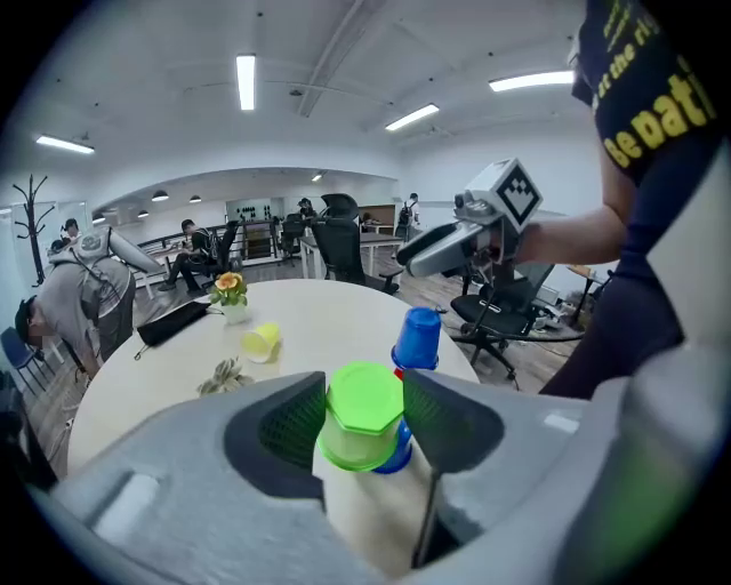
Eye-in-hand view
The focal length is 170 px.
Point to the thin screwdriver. not in view
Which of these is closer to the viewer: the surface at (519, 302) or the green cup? the green cup
